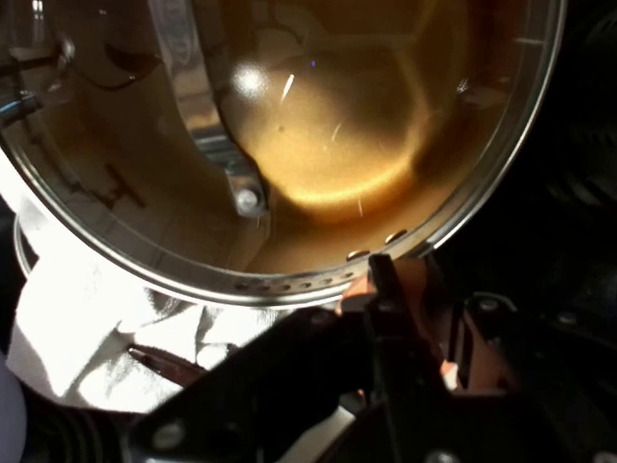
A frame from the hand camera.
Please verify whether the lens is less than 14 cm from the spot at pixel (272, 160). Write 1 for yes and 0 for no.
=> 0
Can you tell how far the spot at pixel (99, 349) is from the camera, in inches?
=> 12.2 in
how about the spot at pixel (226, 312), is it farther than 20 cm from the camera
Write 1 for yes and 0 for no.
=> 1
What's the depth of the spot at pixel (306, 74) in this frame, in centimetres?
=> 27.9 cm
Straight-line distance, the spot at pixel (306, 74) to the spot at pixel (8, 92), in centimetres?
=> 15.0 cm
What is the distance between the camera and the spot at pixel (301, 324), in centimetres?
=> 11.7 cm
